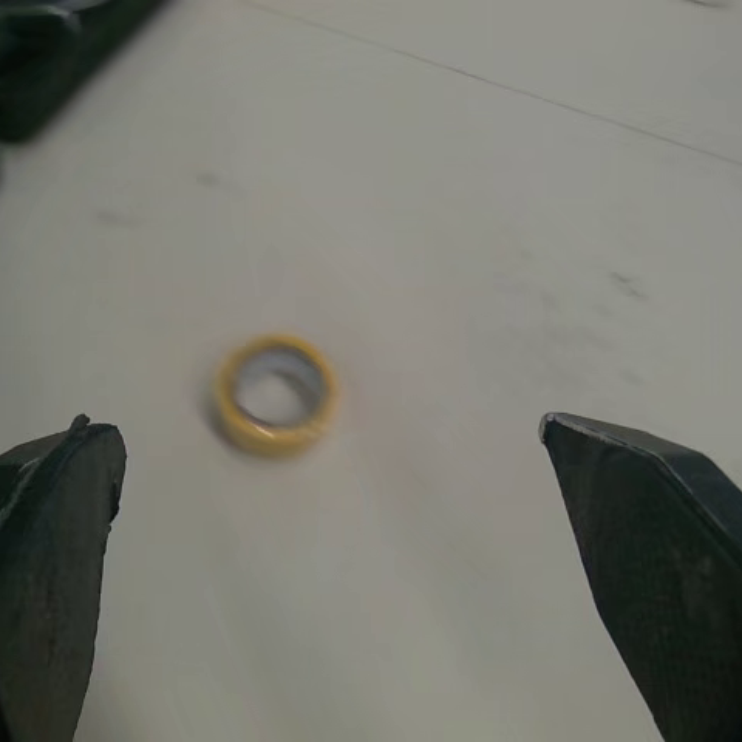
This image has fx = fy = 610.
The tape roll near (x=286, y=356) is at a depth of 9.4 inches.
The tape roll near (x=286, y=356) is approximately 1.8 inches in width.
